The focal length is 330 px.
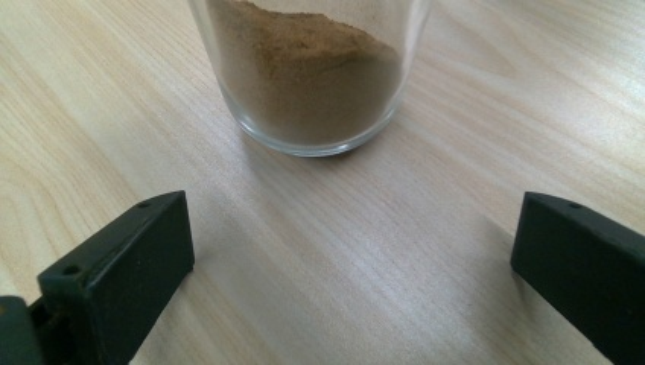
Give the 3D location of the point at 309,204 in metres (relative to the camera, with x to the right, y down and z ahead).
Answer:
(-0.005, 0.010, 0.143)

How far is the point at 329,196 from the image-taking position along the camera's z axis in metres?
0.144

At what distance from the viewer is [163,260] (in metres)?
0.083

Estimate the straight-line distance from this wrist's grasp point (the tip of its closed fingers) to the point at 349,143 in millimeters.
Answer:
38

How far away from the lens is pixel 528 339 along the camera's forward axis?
0.118m

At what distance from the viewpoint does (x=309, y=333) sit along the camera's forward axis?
0.121 m

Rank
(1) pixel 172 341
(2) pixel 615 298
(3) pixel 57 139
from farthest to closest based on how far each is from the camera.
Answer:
(3) pixel 57 139, (1) pixel 172 341, (2) pixel 615 298

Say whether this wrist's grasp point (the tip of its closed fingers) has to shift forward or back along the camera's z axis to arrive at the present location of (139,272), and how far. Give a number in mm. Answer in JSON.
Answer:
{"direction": "back", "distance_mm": 40}

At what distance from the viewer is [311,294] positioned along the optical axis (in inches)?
4.99

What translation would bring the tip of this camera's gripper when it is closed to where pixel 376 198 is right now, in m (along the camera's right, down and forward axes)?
(0.015, 0.001, 0.031)

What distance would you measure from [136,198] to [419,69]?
151mm

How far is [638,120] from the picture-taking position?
15.5 centimetres

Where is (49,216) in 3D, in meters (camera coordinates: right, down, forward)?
(-0.117, 0.015, 0.141)

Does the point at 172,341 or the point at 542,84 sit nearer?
the point at 172,341

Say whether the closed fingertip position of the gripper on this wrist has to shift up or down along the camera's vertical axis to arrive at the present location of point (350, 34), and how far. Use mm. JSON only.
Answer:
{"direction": "up", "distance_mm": 49}

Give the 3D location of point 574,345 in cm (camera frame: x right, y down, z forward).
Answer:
(9.0, 5.9, 11.8)

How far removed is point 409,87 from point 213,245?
0.396 feet

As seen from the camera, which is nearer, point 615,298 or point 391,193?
point 615,298

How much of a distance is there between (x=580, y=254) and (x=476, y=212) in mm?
64

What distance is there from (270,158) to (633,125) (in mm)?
171

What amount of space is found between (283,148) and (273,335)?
0.074 m

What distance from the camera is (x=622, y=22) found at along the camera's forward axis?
0.183 meters

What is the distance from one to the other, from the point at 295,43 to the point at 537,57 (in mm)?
148

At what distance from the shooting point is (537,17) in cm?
18.7

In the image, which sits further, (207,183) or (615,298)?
(207,183)

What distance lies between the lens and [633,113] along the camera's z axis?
0.515ft

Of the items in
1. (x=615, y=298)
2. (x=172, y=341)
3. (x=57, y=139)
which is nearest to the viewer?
(x=615, y=298)
